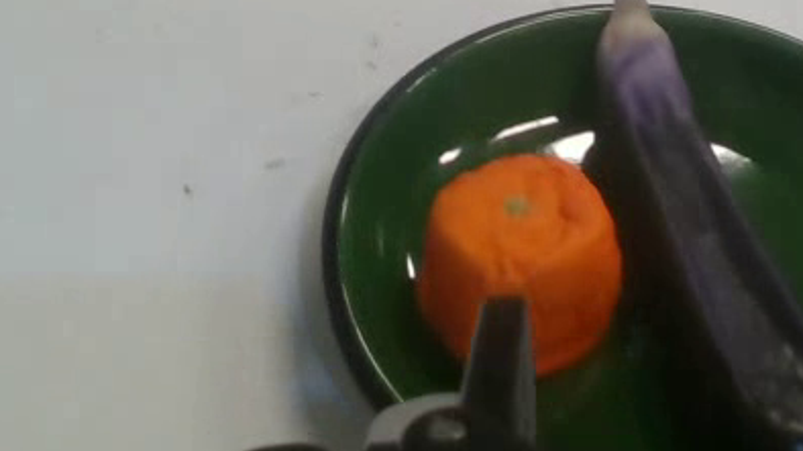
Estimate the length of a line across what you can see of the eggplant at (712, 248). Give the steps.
Physical span ≈ 3.9 cm
Endpoints: (644, 283), (753, 229)
Apparent span = sqrt((753 - 644)^2 + (283 - 229)^2) = 122 px
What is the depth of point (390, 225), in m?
0.41
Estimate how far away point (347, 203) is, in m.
0.39
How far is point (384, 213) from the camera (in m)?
0.41
